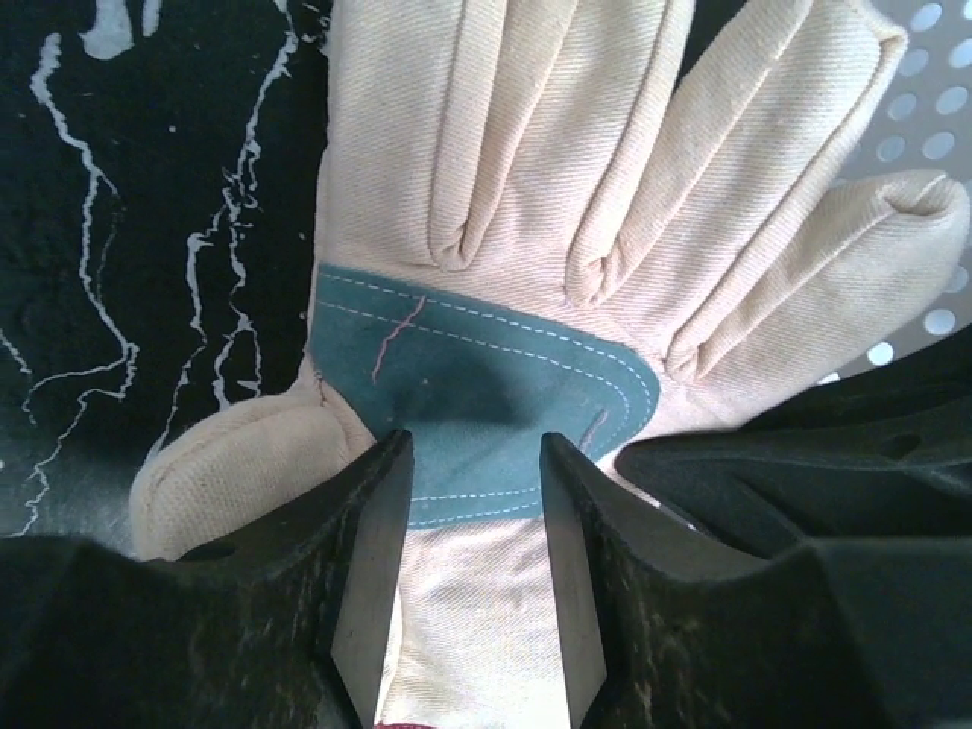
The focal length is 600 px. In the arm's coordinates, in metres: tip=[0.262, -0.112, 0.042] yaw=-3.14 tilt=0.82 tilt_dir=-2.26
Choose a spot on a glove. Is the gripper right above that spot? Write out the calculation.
Glove: at (579, 246)
Where the gripper would land: (454, 434)
Offset right in the image ~ 0.028 m
Offset up in the image ~ 0.048 m
Image right, in the arm's axes = (cos(yaw), sin(yaw)) = (cos(-3.14), sin(-3.14)) = (-1.000, -0.002)
Image up, in the arm's axes = (-sin(yaw), cos(yaw)) = (0.002, -1.000)
Move = offset right * image right + offset up * image up = 0.028 * (-1.000, -0.002) + 0.048 * (0.002, -1.000) = (-0.028, -0.048) m
Target = tip + move = (0.262, -0.112) + (-0.028, -0.048) = (0.234, -0.160) m
Distance to move = sqrt((-0.028)**2 + (-0.048)**2) = 0.056 m
Lined up (within 0.02 m)? 0.056 >= 0.02, so no
